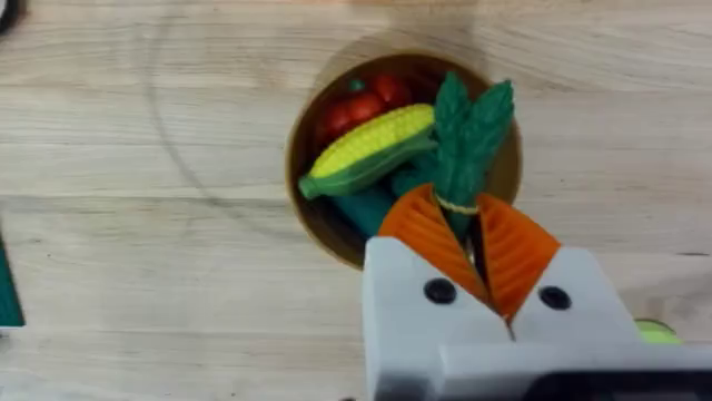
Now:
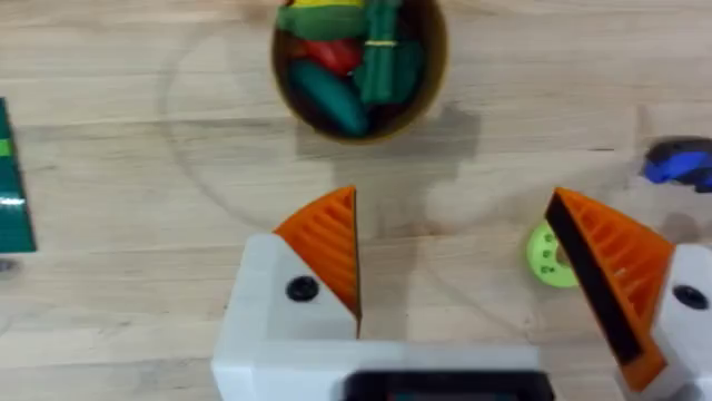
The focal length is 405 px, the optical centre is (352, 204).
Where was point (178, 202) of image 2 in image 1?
[178, 284]
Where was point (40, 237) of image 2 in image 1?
[27, 311]
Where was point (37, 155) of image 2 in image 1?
[22, 227]
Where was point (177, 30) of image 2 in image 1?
[178, 96]
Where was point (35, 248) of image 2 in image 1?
[23, 323]
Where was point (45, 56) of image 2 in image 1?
[26, 120]
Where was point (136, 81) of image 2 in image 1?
[130, 152]
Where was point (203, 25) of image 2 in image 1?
[208, 90]
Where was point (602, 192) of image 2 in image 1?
[687, 301]
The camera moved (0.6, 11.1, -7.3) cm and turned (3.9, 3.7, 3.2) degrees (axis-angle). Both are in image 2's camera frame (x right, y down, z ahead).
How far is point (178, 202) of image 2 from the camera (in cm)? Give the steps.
Same point in image 1: (178, 284)
Lens distortion: small
With the camera's turn undone = (178, 284) rotated by (-3.9, -3.7, -3.2) degrees = (149, 327)
Shift in y = 327 − 202 = 125 px
Pixels from centre = 327 − 204 = 123 px
Depth = (focal length × move down − pixels from centre × move ahead) ÷ shift = (405 × 11.1 − 123 × (-7.3)) ÷ 125 = (4495.5 − (-897.9)) ÷ 125 = 5393.4 ÷ 125 = 43.1 cm
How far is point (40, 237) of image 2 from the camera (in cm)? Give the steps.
Same point in image 1: (27, 311)
Lens distortion: small
With the camera's turn undone = (27, 311) rotated by (-3.9, -3.7, -3.2) degrees = (-19, 369)
Shift in y = 369 − 237 = 132 px
Pixels from centre = 369 − 204 = 165 px
Depth = (focal length × move down − pixels from centre × move ahead) ÷ shift = (405 × 11.1 − 165 × (-7.3)) ÷ 132 = (4495.5 − (-1204.5)) ÷ 132 = 5700 ÷ 132 = 43.2 cm
